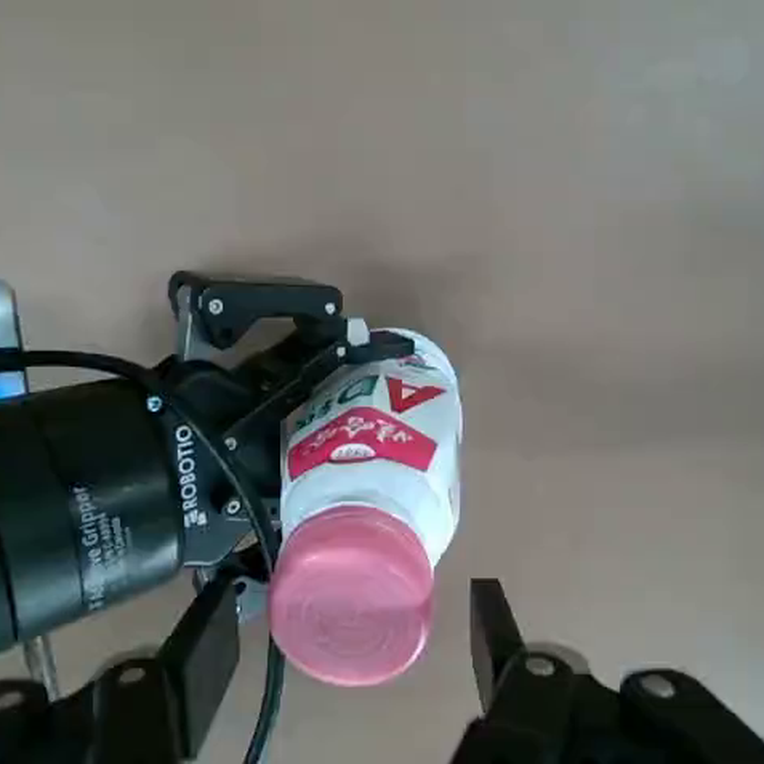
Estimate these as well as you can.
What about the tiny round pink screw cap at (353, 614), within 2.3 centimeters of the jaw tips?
yes
